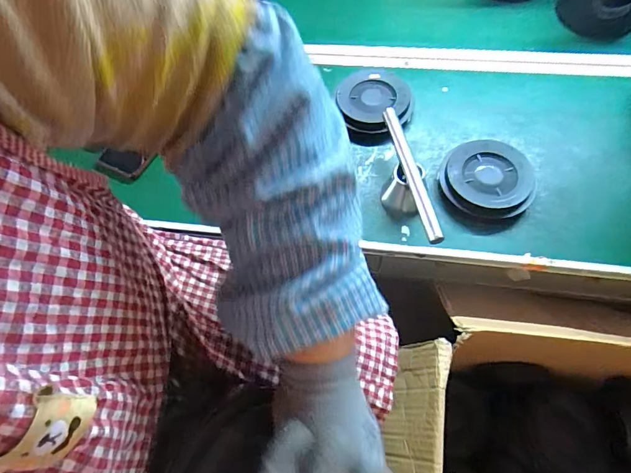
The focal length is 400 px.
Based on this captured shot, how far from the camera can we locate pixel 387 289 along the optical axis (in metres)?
0.69

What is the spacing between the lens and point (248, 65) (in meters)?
0.22

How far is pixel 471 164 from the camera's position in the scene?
0.54 meters

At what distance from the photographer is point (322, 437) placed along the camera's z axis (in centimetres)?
23.5

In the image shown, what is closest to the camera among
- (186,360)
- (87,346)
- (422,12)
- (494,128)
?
(87,346)

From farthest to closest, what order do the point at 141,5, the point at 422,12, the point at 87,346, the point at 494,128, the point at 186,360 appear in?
the point at 422,12 > the point at 494,128 > the point at 186,360 > the point at 87,346 > the point at 141,5

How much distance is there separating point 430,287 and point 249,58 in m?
0.53

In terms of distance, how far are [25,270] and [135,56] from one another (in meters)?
0.11

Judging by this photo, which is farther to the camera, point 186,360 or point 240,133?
point 186,360

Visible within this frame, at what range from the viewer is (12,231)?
0.18m

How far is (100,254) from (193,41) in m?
0.13

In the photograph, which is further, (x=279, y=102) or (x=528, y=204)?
(x=528, y=204)

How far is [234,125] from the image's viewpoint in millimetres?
221

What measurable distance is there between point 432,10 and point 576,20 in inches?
9.73

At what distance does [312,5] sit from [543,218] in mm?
636

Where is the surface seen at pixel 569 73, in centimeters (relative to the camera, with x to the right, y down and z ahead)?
(40.7, -26.1, 63.9)

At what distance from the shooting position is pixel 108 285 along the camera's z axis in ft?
0.77

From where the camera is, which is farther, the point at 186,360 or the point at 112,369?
the point at 186,360

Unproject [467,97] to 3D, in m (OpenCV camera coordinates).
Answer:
(0.239, -0.218, 0.626)

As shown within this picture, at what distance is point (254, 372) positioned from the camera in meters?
0.35

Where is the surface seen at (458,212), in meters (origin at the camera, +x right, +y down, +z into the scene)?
(0.187, -0.031, 0.525)

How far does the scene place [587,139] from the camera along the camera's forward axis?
1.902 ft

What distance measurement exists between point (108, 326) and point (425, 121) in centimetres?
52.0
